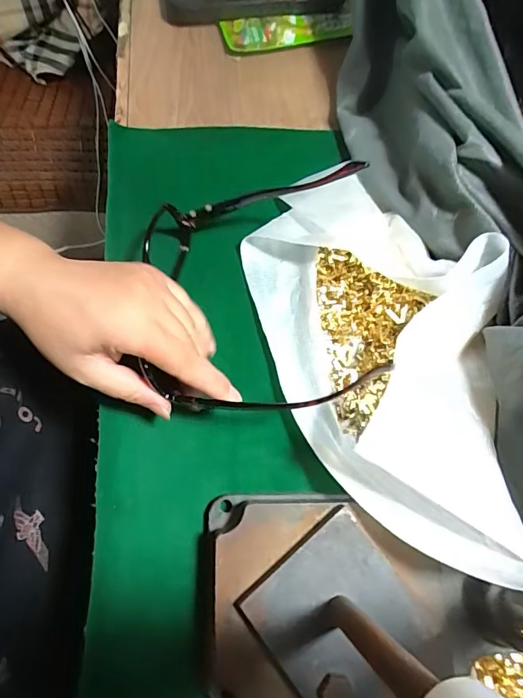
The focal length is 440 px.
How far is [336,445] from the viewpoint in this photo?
0.30m

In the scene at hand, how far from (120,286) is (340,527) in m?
0.19

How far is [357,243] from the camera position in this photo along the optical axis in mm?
319

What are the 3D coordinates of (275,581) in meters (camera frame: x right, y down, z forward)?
(0.007, 0.126, 0.240)

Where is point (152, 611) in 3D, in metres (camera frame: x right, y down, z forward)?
(-0.067, 0.160, 0.266)

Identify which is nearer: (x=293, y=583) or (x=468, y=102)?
(x=293, y=583)

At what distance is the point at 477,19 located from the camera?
29.8 centimetres

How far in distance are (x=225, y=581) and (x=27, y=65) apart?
41.00 inches

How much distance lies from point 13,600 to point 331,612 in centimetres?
22.5

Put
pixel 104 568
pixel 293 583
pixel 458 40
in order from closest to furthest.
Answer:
pixel 293 583
pixel 104 568
pixel 458 40

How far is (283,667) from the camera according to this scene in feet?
0.75

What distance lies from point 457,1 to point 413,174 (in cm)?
13.0

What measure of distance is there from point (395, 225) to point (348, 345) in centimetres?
9.3

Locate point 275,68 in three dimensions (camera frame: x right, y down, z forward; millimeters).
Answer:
(13, -261, 403)

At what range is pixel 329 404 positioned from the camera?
307 millimetres

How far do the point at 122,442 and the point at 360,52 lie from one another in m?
0.36

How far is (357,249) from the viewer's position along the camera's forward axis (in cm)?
31.9

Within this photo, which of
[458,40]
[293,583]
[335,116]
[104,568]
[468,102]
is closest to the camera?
[293,583]

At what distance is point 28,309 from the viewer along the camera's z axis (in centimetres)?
23.6

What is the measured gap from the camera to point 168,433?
0.964 ft

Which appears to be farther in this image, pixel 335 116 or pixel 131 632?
pixel 335 116

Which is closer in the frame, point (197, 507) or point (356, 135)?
point (197, 507)

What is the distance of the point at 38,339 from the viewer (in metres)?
0.24
